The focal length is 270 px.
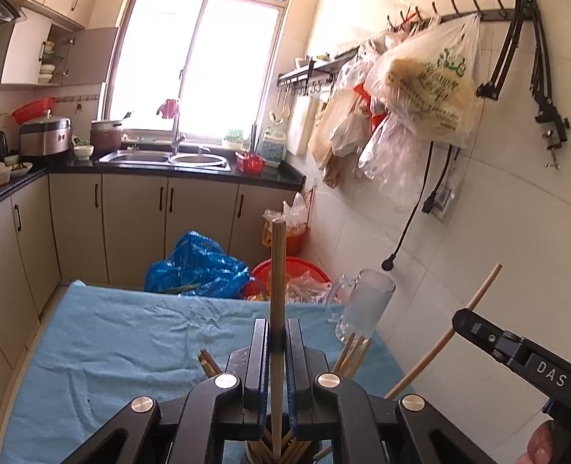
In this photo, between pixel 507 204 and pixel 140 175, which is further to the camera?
pixel 140 175

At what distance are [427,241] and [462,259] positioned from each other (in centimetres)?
12.3

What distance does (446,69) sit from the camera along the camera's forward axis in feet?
1.326

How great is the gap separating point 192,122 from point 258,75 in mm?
579

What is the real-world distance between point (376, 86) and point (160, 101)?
1.643 meters

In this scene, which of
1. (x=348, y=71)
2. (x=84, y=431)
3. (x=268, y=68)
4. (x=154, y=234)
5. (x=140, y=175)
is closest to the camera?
(x=84, y=431)

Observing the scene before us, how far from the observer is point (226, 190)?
138.1 centimetres

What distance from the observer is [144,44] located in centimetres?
139.5

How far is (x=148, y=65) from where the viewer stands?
148.1 cm

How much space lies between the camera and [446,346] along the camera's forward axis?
51.4cm

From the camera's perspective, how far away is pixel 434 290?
0.591m

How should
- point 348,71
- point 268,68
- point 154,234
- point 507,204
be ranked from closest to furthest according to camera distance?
point 507,204 < point 348,71 < point 154,234 < point 268,68

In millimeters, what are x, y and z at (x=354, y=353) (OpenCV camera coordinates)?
(70, 121, 249)

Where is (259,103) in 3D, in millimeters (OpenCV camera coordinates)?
(-177, -920, 1791)

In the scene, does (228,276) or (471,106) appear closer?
(471,106)

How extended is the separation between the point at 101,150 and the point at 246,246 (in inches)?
43.65

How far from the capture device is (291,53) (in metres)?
1.633

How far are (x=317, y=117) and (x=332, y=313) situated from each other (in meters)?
0.937

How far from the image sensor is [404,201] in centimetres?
66.6

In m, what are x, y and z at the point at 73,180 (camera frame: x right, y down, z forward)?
(-1.109, -0.301, 1.097)

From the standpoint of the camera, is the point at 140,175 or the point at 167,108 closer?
the point at 140,175

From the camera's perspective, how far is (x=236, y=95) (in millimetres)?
1747

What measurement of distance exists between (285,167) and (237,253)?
0.636 meters
